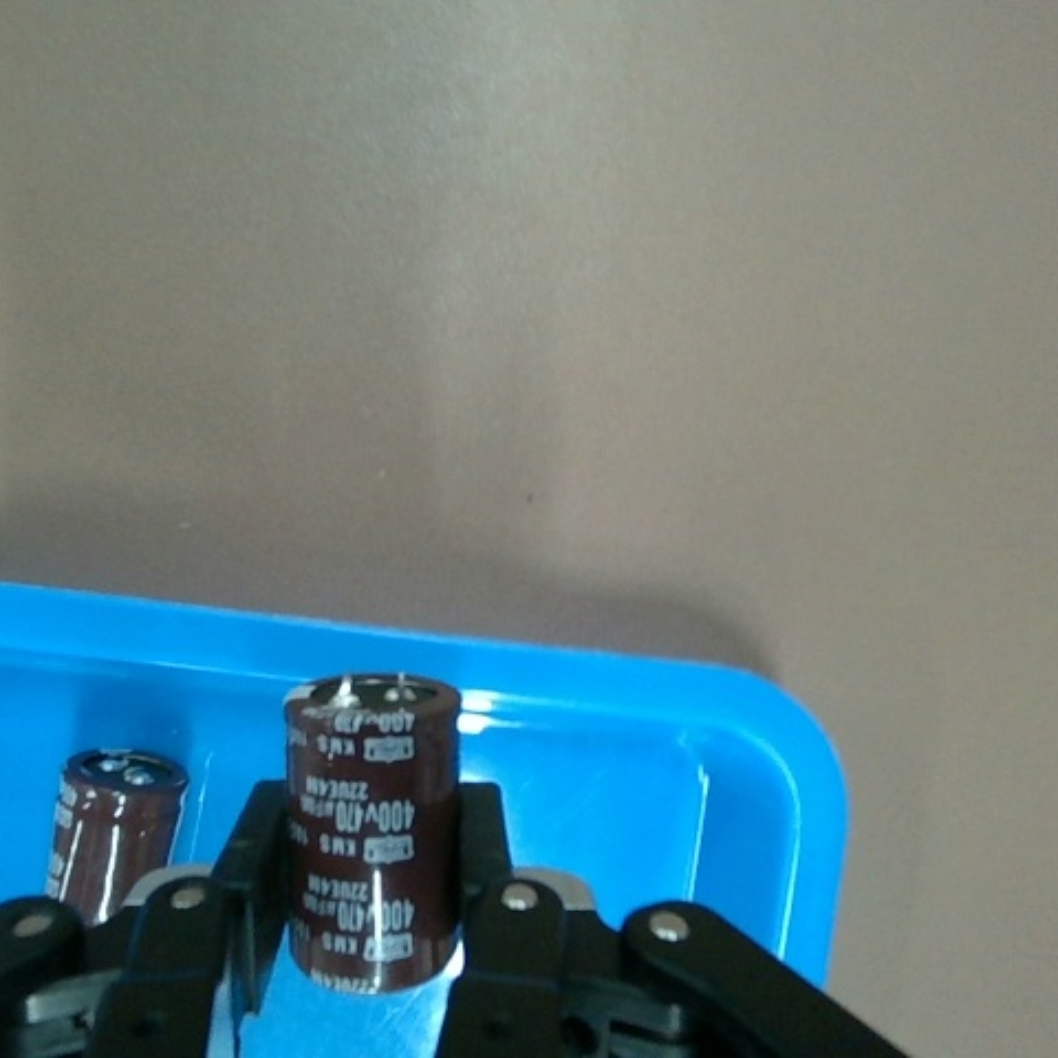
Question: Do you know how wide the dark brown electrolytic capacitor at pixel (373, 743) is (millimetres)?
Answer: About 27mm.

Question: Length of the dark brown electrolytic capacitor at pixel (373, 743) (longest side) (millimetres)?
Answer: About 50mm.

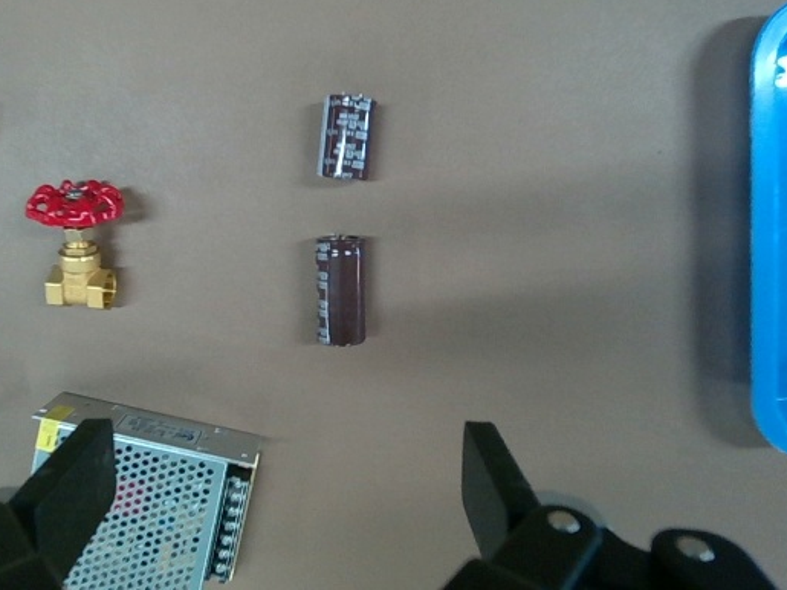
Question: Do you know how wide the brown cylindrical capacitor at pixel (340, 254) is (millimetres)?
Answer: About 25mm.

Question: Length of the brown cylindrical capacitor at pixel (340, 254) (longest side) (millimetres)?
Answer: About 62mm.

